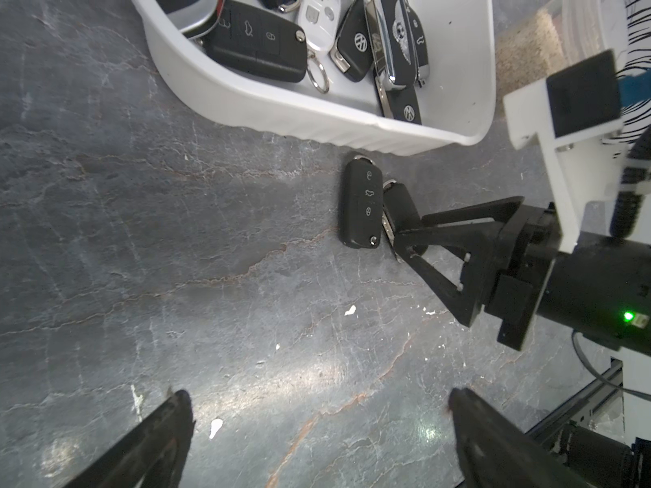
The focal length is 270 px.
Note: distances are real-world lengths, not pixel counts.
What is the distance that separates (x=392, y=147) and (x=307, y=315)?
0.134 meters

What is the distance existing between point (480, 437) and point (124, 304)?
16.6 cm

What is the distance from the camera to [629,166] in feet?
0.465

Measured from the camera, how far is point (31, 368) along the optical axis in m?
0.123

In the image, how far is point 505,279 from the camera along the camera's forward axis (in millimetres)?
169

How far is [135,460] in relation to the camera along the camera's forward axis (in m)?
0.065

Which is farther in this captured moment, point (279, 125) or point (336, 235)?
point (336, 235)

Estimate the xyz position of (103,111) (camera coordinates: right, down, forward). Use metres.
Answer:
(-0.116, -0.064, 0.140)

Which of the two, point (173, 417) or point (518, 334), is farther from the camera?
point (518, 334)

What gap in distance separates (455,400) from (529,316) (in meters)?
0.107

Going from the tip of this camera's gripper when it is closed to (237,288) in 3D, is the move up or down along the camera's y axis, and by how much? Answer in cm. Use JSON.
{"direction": "up", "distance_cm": 2.4}

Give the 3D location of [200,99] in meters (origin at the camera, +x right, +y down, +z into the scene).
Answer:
(-0.062, -0.067, 0.135)

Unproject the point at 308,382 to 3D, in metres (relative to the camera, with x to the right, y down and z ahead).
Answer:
(-0.013, 0.095, 0.199)

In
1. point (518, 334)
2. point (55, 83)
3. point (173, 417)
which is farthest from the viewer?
point (518, 334)

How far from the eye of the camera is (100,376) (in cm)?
13.7

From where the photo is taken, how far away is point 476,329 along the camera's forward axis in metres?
0.312

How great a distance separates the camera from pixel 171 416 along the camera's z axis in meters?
0.080

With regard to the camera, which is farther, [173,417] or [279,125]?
[279,125]

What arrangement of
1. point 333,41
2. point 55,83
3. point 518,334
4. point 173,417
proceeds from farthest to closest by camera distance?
point 333,41, point 518,334, point 55,83, point 173,417

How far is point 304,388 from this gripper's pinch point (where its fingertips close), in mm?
114

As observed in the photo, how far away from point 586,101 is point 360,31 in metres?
0.152

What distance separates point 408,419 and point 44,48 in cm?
34.2

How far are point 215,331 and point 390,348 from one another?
0.496ft

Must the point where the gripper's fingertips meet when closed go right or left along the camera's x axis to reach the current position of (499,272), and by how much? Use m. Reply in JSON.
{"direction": "right", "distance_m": 0.111}

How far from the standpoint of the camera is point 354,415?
0.220 m

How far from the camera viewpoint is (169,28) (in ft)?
0.327

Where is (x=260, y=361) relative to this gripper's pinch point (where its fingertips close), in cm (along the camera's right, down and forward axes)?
(-4.2, 2.2, 8.6)
